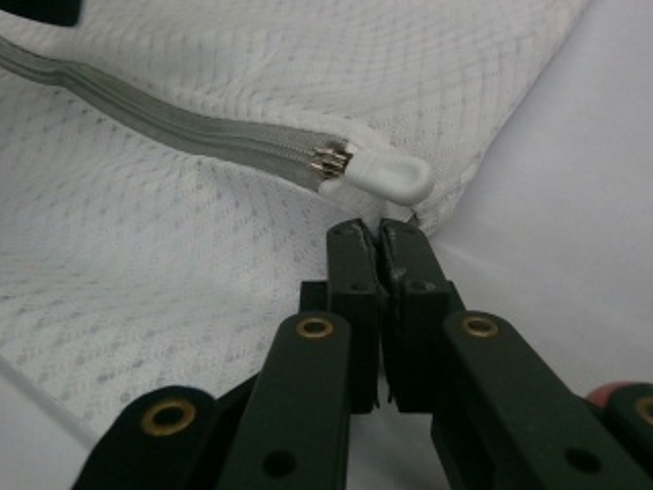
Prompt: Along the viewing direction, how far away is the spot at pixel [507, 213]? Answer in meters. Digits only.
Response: 0.123

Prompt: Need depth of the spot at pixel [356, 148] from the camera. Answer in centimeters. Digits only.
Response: 10.3

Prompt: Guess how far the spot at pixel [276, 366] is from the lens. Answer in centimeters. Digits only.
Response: 6.1

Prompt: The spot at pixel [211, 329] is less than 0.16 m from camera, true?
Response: yes

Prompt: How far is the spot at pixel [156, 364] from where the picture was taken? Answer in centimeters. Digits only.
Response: 9.3

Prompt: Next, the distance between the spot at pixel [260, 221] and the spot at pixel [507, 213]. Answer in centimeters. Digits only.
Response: 6.9

